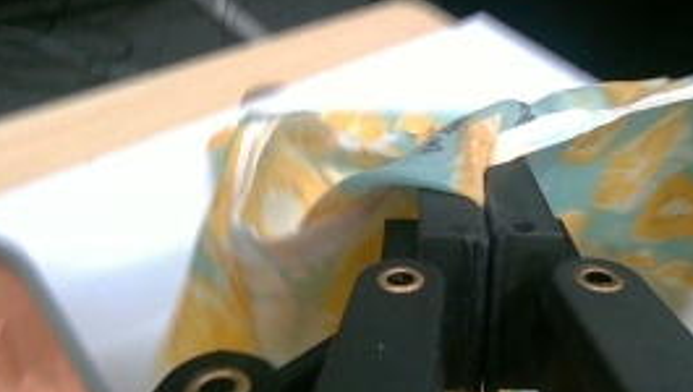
Q: Along the viewing direction, how far away is the surface at x=463, y=307?
A: 8.1 centimetres
Q: How far does the surface at x=443, y=218 lie from the point of view of this shot?
A: 8.7 centimetres
Q: Find the real distance, not the image one, between the surface at x=142, y=40 and the surface at x=121, y=48.
A: 5.6 centimetres
Q: Give me the depth of the surface at x=513, y=309.
A: 8.1 centimetres
Q: What's the distance from my viewpoint to the surface at x=118, y=364?
A: 27.9 centimetres
Q: depth of the surface at x=142, y=223
A: 34.3 centimetres
